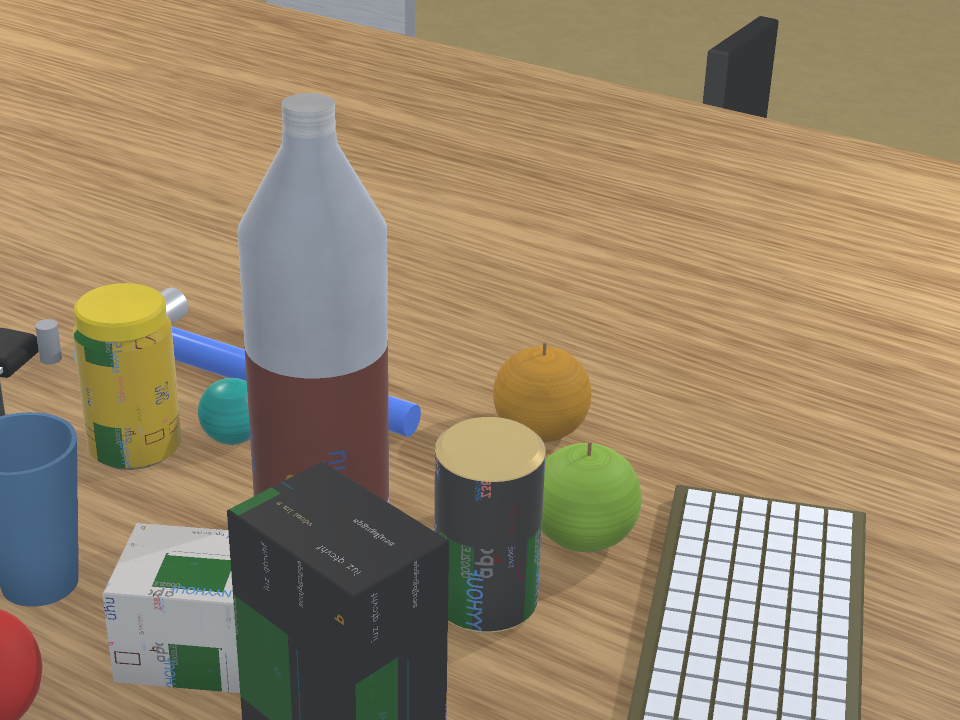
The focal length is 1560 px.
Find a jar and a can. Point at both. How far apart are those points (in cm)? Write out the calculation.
Jar: at (127, 376), depth: about 106.4 cm
Can: at (490, 520), depth: about 91.8 cm
Offset in the image plane: about 26.0 cm
Depth offset = 106.4 - 91.8 = 14.6 cm
Distance = sqrt(offset in the image plane^2 + depth offset^2) = sqrt(26.0^2 + 14.6^2) = 29.8 cm
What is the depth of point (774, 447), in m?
1.154
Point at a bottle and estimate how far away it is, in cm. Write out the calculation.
Pixel: (315, 310)
Edges: (242, 299), (386, 297)
Size in pixels = sqrt((386 - 242)^2 + (299 - 297)^2) = 144 px
Physical size: about 8.5 cm
Distance = focal length * physical size / size in pixels = 1560 * 8.5 / 144 = 92.1 cm
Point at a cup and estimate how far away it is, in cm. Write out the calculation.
Pixel: (38, 508)
Edges: (39, 413), (39, 605)
Size in pixels = 605 - 413 = 192 px
Physical size: about 12.0 cm
Distance = focal length * physical size / size in pixels = 1560 * 12.0 / 192 = 97.5 cm
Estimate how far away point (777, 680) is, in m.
0.911
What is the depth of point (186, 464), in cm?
111.7
